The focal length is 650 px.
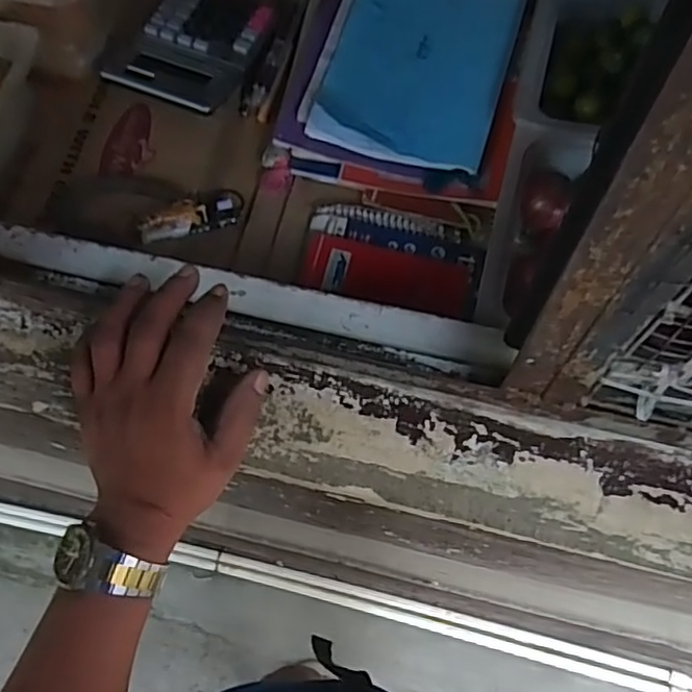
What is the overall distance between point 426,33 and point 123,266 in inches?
13.80

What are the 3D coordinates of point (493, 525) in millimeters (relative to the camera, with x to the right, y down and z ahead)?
(92, 113, 390)

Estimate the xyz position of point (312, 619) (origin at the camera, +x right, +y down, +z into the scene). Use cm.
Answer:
(-7.1, 57.7, 128.4)

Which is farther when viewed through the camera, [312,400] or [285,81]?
[285,81]

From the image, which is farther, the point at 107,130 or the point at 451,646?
the point at 451,646

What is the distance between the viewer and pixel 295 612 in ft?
4.25

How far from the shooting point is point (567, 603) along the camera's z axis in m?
0.91

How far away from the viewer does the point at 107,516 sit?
0.39 meters

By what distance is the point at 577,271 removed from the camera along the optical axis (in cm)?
27.7

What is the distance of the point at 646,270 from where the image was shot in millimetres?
263

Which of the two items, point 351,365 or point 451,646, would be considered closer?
point 351,365

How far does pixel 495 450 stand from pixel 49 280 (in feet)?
1.08

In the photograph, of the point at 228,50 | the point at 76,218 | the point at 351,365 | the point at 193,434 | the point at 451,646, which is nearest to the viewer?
the point at 193,434

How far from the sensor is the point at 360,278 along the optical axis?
1.761 feet

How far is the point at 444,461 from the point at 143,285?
22.2 cm

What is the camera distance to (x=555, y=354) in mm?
341

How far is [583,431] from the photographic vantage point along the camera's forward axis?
41.4 centimetres

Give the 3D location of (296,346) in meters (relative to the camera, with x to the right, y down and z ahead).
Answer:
(-0.033, 0.003, 0.428)

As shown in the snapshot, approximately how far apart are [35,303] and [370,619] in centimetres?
100.4

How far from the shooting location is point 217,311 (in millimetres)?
398

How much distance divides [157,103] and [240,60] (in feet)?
0.28

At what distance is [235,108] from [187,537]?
0.88 meters

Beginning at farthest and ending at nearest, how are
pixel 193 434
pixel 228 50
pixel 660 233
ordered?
pixel 228 50 → pixel 193 434 → pixel 660 233
